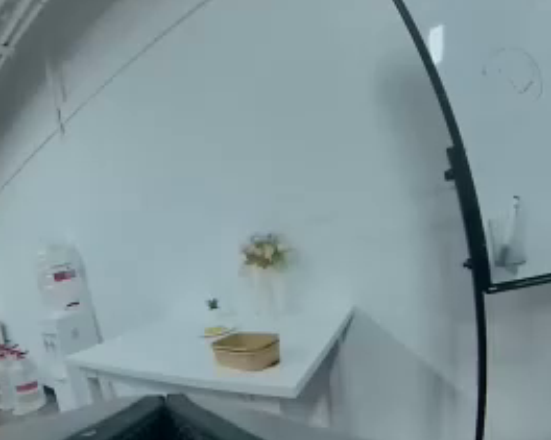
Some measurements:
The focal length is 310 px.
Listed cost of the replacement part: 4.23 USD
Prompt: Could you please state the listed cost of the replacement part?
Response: The listed cost of the replacement part is 4.23 USD.

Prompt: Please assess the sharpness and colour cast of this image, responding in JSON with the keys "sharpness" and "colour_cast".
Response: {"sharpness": "somewhat soft and blurry", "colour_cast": "cool, bluish-green"}

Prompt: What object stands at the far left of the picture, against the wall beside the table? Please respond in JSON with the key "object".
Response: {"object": "water dispenser with a large bottle on top"}

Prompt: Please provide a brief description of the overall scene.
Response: The photograph shows an indoor space with a plain, pale wall and a white table holding several items, including a tan container and a floral arrangement. A water dispenser and some bottles are visible to the left, while part of a dark-framed whiteboard appears on the right. Dark parts, apparently belonging to the gripper, intrude at the bottom edge.

Prompt: How do the shallow tan oval container seen at 247,351 and pixel 426,205 compare, which is closer to the camera?
Response: The shallow tan oval container seen at 247,351

